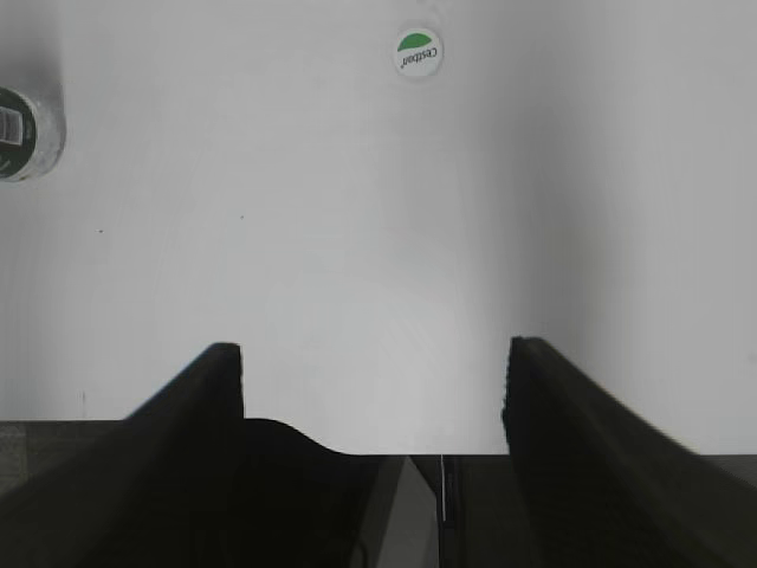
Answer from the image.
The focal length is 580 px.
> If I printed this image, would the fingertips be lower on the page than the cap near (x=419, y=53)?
yes
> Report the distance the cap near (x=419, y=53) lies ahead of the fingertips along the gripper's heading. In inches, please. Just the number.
10.7
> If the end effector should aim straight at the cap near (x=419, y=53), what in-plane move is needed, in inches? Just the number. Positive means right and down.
1.3, -1.7
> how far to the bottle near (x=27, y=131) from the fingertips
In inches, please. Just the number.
13.2
